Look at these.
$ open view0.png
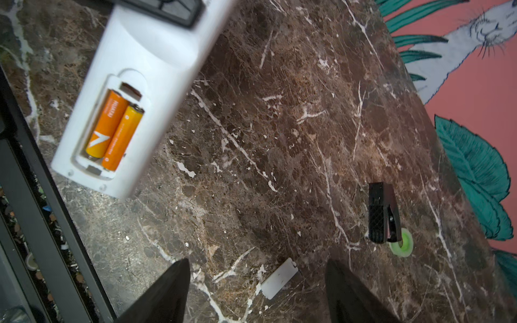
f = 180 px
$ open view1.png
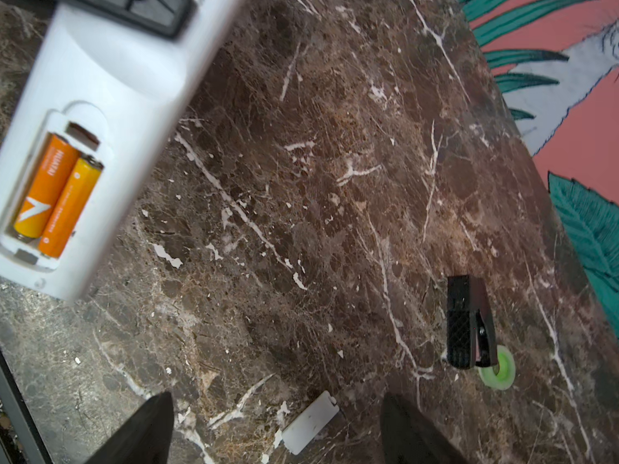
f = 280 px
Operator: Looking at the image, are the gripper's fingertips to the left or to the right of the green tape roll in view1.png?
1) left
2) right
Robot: 1) left
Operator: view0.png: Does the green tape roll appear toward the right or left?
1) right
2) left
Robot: 1) right
